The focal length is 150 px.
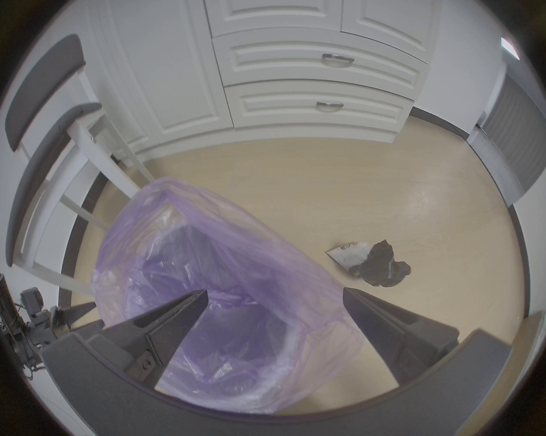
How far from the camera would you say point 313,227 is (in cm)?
42.1

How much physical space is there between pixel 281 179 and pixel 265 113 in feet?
0.96

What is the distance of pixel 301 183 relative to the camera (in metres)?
0.50

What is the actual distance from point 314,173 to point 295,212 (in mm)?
184

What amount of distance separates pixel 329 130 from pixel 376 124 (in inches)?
8.96

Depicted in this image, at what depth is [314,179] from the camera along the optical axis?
19.87 inches

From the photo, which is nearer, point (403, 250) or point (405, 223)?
point (403, 250)

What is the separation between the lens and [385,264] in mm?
212

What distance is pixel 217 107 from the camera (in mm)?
478

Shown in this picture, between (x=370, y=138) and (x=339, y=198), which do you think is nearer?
(x=339, y=198)

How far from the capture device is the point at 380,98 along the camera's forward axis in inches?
15.94

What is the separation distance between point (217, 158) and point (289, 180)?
349 millimetres

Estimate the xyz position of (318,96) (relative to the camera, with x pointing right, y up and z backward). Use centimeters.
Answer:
(17.1, 45.8, -44.2)

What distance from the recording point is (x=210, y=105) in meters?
0.46

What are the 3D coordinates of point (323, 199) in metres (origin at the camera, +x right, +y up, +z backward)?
(0.161, 0.060, -0.462)

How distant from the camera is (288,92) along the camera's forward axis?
43.8 centimetres

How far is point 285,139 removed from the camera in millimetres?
629

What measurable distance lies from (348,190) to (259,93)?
1.573 feet

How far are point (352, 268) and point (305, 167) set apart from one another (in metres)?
0.39

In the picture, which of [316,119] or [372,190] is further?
[316,119]

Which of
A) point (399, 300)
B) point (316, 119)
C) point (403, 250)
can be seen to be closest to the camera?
point (399, 300)

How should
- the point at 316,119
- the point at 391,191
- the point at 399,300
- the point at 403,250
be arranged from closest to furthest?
the point at 399,300 → the point at 403,250 → the point at 391,191 → the point at 316,119

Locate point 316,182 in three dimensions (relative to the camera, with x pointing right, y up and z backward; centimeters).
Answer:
(15.1, 12.6, -49.8)
